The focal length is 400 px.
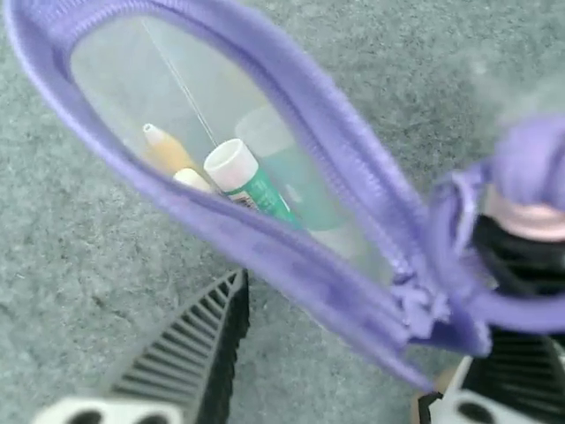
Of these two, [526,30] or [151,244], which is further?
[526,30]

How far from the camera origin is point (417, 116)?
0.340m

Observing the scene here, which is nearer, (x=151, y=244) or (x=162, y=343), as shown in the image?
(x=162, y=343)

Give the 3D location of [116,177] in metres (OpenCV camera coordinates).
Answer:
(-0.119, -0.026, 0.289)

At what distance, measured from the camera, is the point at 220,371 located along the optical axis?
0.087m

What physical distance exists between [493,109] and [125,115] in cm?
30.8

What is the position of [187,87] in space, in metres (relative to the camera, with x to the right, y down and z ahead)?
(-0.073, -0.098, 0.310)

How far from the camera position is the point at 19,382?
245mm

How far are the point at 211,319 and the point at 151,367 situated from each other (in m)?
0.018

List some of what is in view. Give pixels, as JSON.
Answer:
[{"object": "yellow pencil", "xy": [163, 150]}, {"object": "window", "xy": [177, 98]}, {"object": "glue stick", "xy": [252, 181]}]

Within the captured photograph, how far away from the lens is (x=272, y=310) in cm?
27.9

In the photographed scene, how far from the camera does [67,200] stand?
0.279m

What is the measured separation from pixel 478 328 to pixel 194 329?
0.068m

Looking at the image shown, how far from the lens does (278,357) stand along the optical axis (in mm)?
272

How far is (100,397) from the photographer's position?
0.232 feet

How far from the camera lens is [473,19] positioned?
37.9cm

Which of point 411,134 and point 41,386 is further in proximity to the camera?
point 411,134

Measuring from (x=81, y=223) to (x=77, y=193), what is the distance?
0.075ft
